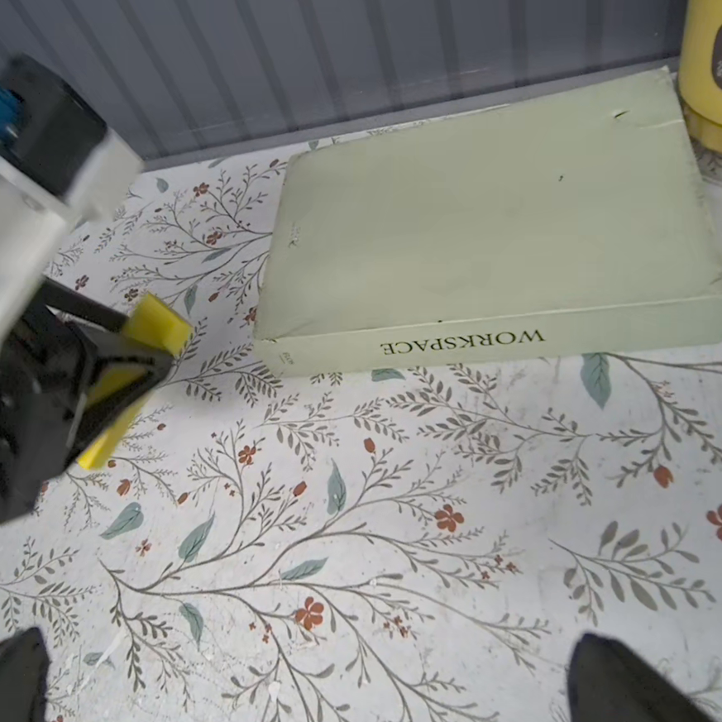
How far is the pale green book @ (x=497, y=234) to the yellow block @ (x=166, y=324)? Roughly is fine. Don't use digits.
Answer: twenty-one centimetres
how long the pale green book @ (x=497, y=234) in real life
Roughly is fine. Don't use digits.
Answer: twenty-seven centimetres
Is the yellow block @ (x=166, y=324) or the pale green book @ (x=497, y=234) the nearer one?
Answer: the yellow block
